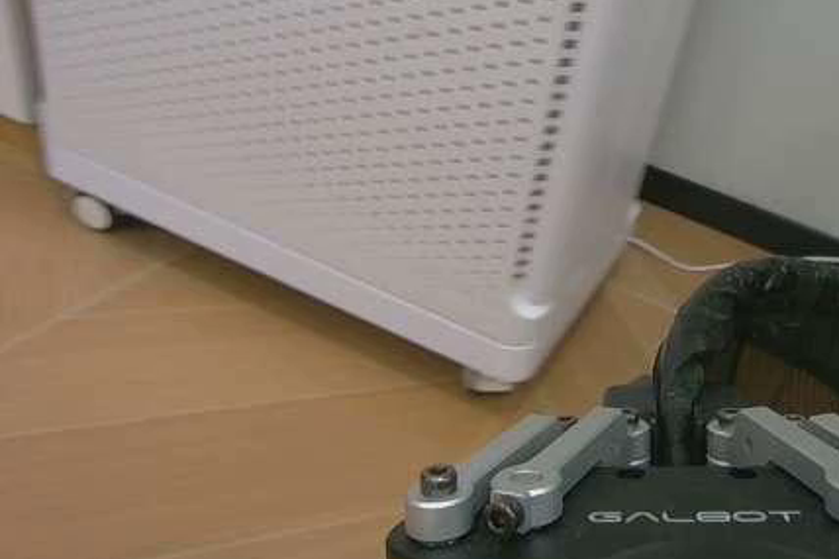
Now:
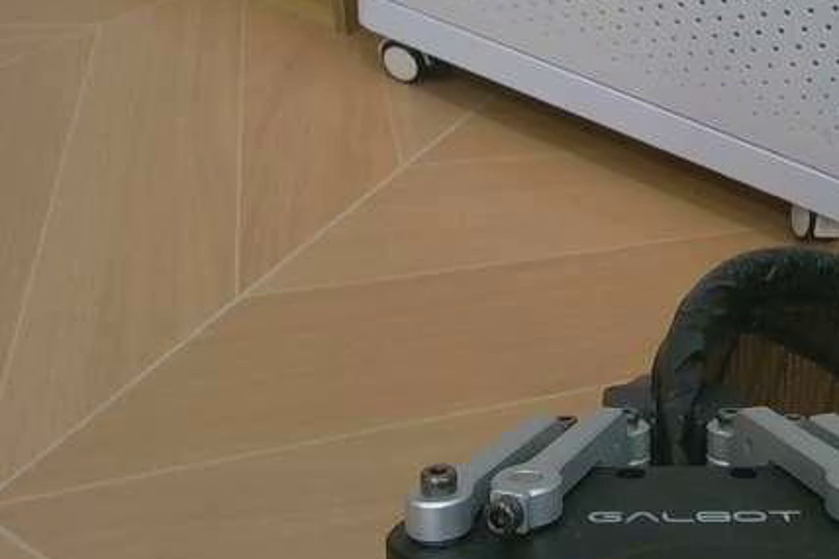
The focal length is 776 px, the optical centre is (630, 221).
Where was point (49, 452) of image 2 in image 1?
out of view
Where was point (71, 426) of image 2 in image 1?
out of view
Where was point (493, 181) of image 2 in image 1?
[161, 335]
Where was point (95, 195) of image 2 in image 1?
out of view
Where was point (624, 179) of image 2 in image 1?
[307, 333]
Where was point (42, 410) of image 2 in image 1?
out of view
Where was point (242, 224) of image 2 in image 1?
out of view
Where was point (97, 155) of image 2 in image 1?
out of view
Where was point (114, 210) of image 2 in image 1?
out of view
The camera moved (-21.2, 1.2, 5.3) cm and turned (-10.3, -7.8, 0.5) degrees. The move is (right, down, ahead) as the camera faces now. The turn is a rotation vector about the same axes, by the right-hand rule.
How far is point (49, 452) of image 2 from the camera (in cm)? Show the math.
Match in image 1: out of view, so can't triangulate
Estimated depth ≈ 48.7 cm
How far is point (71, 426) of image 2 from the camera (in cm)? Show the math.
Match in image 1: out of view, so can't triangulate
Estimated depth ≈ 50.2 cm
